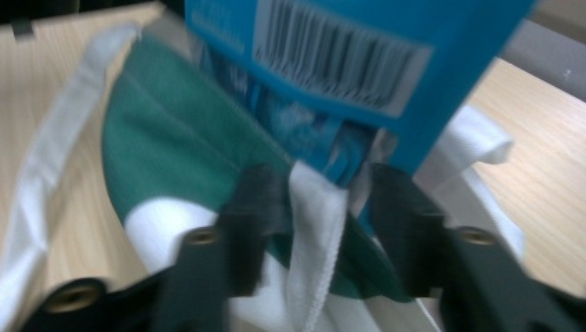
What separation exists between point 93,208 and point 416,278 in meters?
0.245

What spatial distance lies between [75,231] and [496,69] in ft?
1.628

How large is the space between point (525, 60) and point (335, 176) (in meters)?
2.194

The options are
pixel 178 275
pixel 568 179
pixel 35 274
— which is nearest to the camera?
pixel 178 275

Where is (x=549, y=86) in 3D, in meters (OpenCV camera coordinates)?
(0.323, -0.100, 0.375)

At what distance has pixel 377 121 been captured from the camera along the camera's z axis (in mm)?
96

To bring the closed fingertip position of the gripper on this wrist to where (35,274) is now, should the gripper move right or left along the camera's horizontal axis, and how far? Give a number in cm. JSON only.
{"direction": "left", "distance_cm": 18.1}

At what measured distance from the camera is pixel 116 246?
215 millimetres

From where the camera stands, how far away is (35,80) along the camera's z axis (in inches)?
12.98

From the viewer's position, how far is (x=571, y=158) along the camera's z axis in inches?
11.74

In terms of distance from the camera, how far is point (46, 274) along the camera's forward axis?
7.88 inches

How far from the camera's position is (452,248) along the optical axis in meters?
0.064

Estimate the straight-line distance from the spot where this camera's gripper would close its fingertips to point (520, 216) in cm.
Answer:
23.4

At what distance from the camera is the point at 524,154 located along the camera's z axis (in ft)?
0.980

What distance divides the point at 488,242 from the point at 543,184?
28.4 centimetres

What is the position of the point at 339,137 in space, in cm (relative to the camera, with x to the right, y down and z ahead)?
(1.8, -1.1, 11.4)

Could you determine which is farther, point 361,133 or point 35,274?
point 35,274

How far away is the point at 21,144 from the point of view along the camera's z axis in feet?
0.889

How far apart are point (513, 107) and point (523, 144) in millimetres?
63

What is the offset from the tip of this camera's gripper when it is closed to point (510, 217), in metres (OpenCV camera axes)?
(0.174, 0.037, 0.138)

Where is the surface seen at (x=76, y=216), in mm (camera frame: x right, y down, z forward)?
(-165, 39, 229)

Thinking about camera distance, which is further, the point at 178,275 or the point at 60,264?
the point at 60,264

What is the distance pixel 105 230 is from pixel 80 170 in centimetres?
7.0

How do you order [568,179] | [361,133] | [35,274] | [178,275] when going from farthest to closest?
1. [568,179]
2. [35,274]
3. [361,133]
4. [178,275]

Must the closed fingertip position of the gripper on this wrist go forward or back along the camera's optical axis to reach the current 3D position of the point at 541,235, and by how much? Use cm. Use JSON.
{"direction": "forward", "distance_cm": 12.9}

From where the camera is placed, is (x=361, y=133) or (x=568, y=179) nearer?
(x=361, y=133)

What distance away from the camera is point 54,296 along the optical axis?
0.055 m
